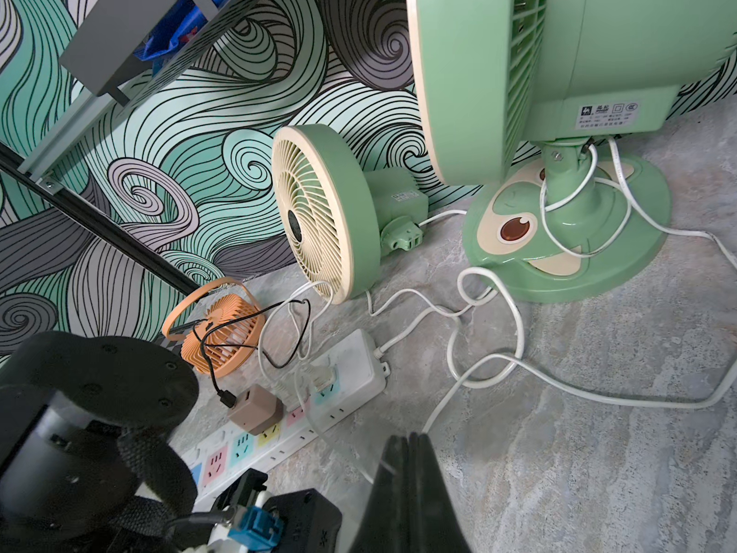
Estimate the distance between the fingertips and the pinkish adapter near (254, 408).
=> 315 mm.
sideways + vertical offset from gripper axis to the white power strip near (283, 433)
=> Left 139 mm / down 227 mm.
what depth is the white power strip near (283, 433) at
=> 357 mm.
